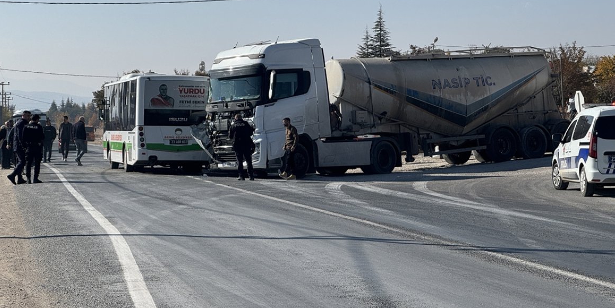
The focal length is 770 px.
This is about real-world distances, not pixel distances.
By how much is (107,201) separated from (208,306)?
9.32 metres

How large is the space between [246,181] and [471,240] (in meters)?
11.4

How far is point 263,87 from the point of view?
805 inches

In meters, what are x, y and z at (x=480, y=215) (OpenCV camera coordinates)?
(2.85, 1.01, 12.58)

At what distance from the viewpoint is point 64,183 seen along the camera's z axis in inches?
802

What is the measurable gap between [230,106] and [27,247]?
38.3 feet

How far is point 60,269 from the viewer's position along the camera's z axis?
818 centimetres

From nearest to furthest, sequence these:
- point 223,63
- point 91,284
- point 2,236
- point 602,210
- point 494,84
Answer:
point 91,284 → point 2,236 → point 602,210 → point 223,63 → point 494,84

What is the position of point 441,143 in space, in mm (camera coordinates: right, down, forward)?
(4567, -362, 26075)

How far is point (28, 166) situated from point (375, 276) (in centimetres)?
1480

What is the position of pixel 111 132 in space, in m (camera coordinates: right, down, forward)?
(-7.13, -0.77, 27.93)

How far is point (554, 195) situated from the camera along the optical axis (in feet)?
53.7

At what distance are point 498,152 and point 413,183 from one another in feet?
28.4

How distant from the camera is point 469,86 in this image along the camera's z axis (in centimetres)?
2569

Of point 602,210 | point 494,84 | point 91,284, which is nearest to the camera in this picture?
point 91,284

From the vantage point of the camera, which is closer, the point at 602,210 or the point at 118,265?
the point at 118,265

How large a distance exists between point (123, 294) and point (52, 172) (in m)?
20.0

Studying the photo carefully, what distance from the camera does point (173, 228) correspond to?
11.2m

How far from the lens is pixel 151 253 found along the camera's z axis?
900 centimetres

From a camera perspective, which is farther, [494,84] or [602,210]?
[494,84]

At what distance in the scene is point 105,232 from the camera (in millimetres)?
10826

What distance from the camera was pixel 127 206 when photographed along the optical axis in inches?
566

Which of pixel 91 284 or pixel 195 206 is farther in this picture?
pixel 195 206
